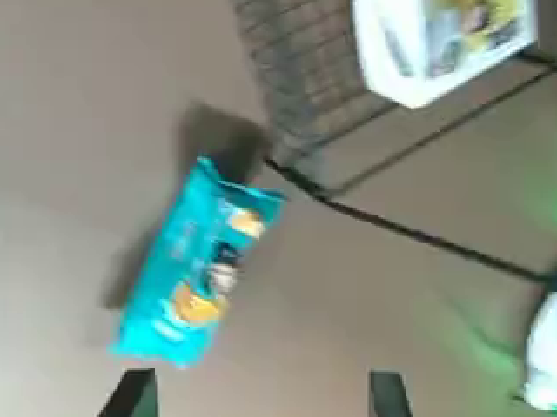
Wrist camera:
- the teal packet major axis length: 10.6cm
- width of the teal packet: 5.0cm
- the teal packet depth: 34.8cm
